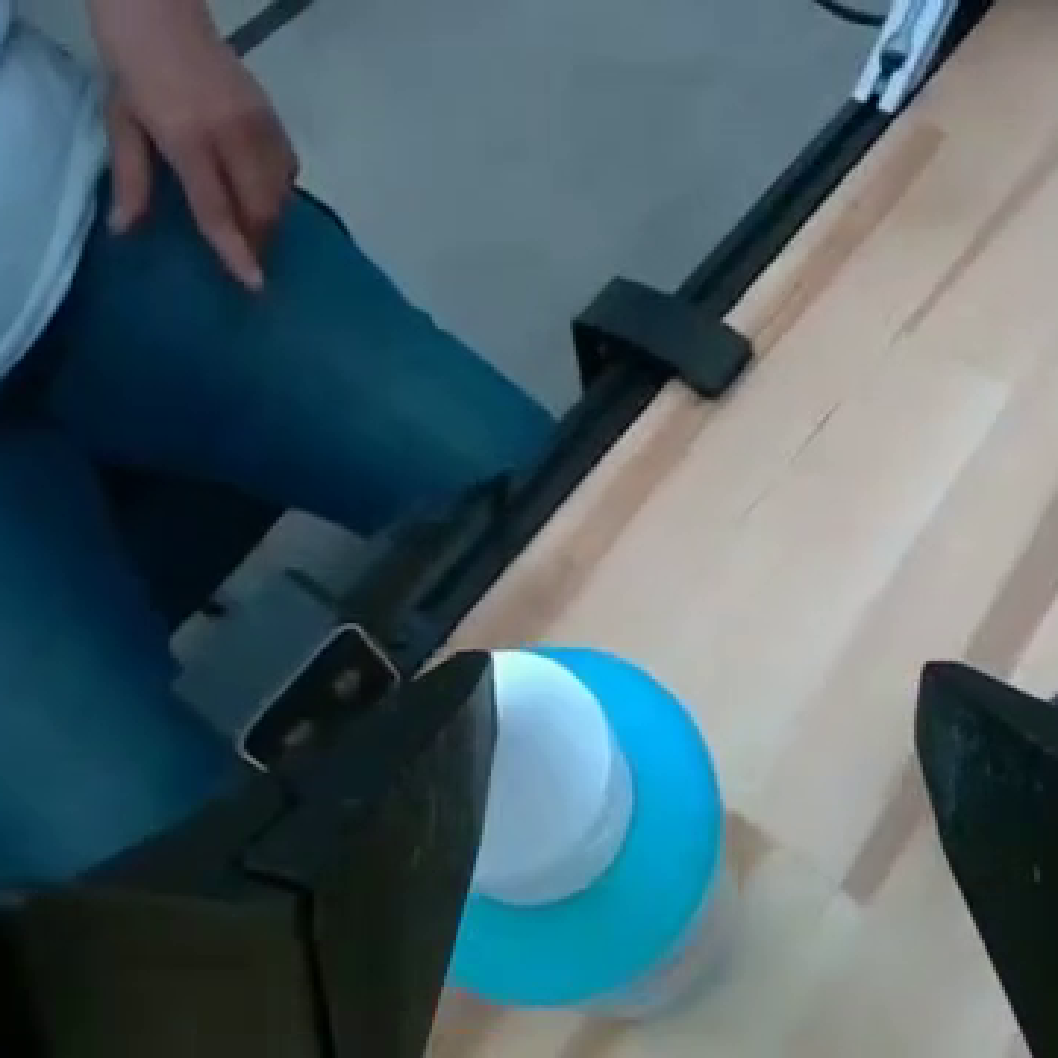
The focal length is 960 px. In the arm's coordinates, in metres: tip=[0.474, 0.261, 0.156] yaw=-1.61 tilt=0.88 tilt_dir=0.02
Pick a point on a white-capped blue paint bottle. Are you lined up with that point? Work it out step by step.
White-capped blue paint bottle: at (598, 909)
Spot straight below the gripper: (711, 781)
Gap right in the picture ≈ -0.016 m
Gap up in the picture ≈ -0.018 m
Picture right, in the arm's axes = (cos(yaw), sin(yaw)) = (cos(-1.61), sin(-1.61)) = (-0.039, -0.999)
Picture up, in the arm's axes = (-sin(yaw), cos(yaw)) = (0.999, -0.039)
Move = gap right × picture right + gap up × picture up = -0.016 × (-0.039, -0.999) + (-0.018) × (0.999, -0.039) = (-0.017, 0.017) m
Goal = tip + move = (0.474, 0.261) + (-0.017, 0.017) = (0.457, 0.278) m
Length of the move = √((-0.017)² + 0.017²) = 0.024 m
Lined up (within 0.02 m)? 0.024 ≥ 0.02, so no
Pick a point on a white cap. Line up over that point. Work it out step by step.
White cap: at (556, 812)
Spot straight below the gripper: (711, 781)
Gap right in the picture ≈ -0.021 m
Gap up in the picture ≈ -0.009 m
Picture right, in the arm's axes = (cos(yaw), sin(yaw)) = (cos(-1.61), sin(-1.61)) = (-0.039, -0.999)
Picture up, in the arm's axes = (-sin(yaw), cos(yaw)) = (0.999, -0.039)
Move = gap right × picture right + gap up × picture up = -0.021 × (-0.039, -0.999) + (-0.009) × (0.999, -0.039) = (-0.008, 0.021) m
Goal = tip + move = (0.474, 0.261) + (-0.008, 0.021) = (0.466, 0.282) m
Length of the move = √((-0.008)² + 0.021²) = 0.022 m
Lined up before moving (within 0.02 m)? 0.022 ≥ 0.02, so no
